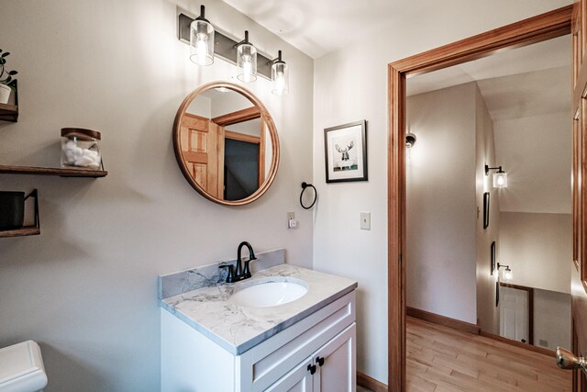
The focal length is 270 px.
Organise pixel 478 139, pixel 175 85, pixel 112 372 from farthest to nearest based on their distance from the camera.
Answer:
1. pixel 478 139
2. pixel 175 85
3. pixel 112 372

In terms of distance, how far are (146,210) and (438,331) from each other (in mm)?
2876

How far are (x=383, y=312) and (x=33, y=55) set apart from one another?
82.5 inches

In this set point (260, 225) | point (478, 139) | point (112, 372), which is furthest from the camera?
point (478, 139)

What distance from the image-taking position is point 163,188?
1.25 metres

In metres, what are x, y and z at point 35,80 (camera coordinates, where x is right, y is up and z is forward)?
(-0.90, 0.40, 0.93)

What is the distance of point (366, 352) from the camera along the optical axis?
180cm

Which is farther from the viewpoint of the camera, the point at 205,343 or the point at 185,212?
the point at 185,212

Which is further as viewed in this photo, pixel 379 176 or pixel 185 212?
pixel 379 176

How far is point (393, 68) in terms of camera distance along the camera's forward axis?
65.2 inches

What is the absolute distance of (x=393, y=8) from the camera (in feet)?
5.10

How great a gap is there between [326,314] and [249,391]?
48cm

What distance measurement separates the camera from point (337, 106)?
1.94m

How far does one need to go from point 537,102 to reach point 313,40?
324 cm

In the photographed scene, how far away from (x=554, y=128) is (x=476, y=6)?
11.7 ft

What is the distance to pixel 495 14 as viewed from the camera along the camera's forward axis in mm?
1336

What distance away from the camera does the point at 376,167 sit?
174 cm

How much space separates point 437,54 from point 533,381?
231cm

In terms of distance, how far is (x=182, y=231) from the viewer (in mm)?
1315

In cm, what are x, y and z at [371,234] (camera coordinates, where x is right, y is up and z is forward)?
(52, -26, 177)

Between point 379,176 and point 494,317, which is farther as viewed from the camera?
point 494,317

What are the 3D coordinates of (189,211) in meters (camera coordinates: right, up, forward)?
(-0.53, -0.08, 1.34)

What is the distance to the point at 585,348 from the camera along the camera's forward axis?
2.21 feet
